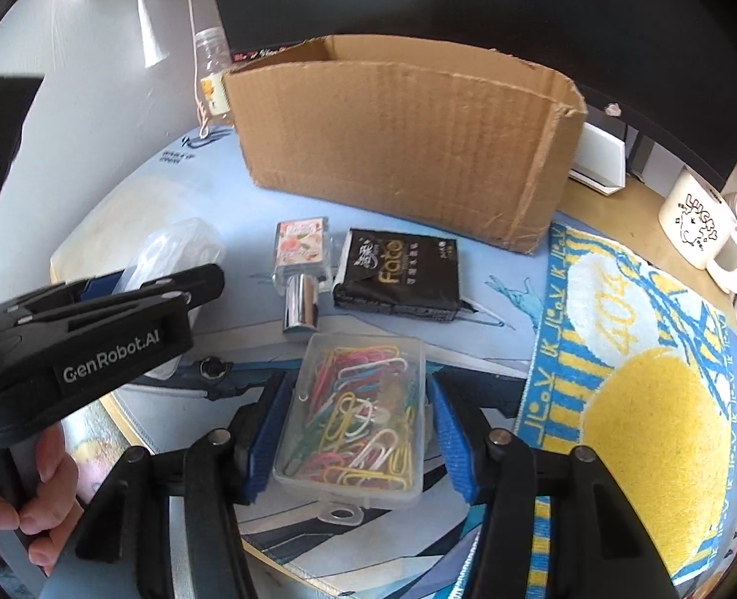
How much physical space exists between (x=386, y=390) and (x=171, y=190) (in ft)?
0.958

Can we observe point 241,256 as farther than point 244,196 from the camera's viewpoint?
No

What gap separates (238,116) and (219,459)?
209 mm

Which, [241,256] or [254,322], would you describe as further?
[241,256]

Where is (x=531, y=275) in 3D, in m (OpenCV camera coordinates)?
(0.105, -0.016, 0.176)

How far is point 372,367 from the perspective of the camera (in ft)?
0.382

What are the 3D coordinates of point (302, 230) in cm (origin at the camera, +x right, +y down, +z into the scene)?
(-3.8, -4.0, 16.9)

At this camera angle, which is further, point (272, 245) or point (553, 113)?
point (272, 245)

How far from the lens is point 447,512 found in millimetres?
105

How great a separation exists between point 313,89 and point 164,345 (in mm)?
146

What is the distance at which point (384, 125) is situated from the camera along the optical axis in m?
0.142

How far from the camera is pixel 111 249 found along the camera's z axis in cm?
20.7

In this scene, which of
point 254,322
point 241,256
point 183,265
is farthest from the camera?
point 241,256

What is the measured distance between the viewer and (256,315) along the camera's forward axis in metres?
0.164

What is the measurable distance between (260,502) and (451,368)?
0.111 metres

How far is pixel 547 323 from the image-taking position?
15.3 centimetres

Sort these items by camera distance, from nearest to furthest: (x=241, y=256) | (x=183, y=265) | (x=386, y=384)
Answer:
(x=386, y=384) → (x=183, y=265) → (x=241, y=256)

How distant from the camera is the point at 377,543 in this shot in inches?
3.86

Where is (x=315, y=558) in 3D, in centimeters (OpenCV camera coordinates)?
(-2.2, 11.1, 9.3)

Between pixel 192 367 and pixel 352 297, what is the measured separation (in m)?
0.097

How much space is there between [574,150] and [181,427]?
24.4 centimetres

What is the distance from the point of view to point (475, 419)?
0.268 feet

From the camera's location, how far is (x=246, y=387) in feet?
0.457
